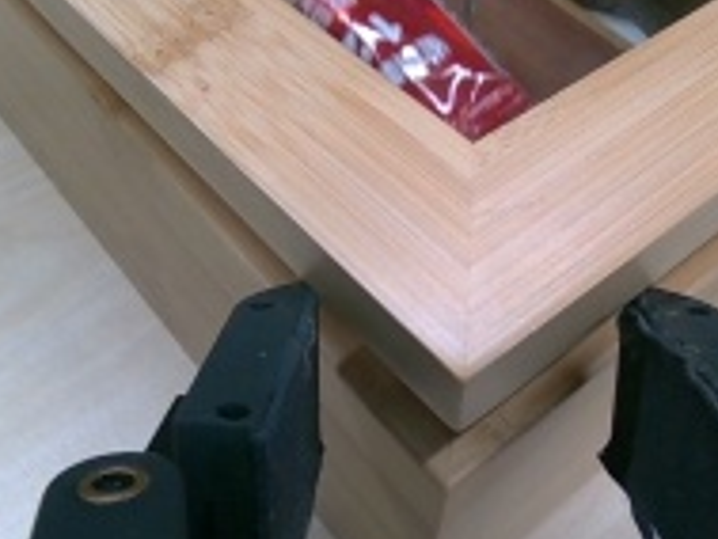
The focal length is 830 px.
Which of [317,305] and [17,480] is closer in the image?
[317,305]

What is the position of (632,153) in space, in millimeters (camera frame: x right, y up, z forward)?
(32, 13, 94)

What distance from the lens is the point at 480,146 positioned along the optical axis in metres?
0.096

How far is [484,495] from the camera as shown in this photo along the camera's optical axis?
100 millimetres

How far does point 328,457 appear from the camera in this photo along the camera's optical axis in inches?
5.13

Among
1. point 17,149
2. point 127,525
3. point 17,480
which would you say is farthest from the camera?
point 17,149

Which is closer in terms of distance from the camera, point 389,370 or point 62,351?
point 389,370

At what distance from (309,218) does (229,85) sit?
0.076 feet

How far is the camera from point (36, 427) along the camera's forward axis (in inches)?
7.28

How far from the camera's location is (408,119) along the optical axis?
9.9cm

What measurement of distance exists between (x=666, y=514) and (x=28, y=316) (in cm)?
16.4

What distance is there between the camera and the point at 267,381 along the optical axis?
78mm

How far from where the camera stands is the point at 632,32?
0.179m

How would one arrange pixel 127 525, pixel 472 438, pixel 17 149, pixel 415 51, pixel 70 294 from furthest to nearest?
pixel 17 149 → pixel 70 294 → pixel 415 51 → pixel 472 438 → pixel 127 525

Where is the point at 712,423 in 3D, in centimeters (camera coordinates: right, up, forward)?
(3.2, -1.4, 7.2)

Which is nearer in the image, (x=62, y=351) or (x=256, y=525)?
(x=256, y=525)

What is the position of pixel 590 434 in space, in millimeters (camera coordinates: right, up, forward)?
(37, -27, 129)

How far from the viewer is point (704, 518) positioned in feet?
0.245

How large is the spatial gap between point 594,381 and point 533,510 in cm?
6.0

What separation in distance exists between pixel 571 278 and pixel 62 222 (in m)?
0.168

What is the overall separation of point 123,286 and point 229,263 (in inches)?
3.96

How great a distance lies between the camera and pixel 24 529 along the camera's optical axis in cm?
17.1

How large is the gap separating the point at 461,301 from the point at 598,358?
23 mm
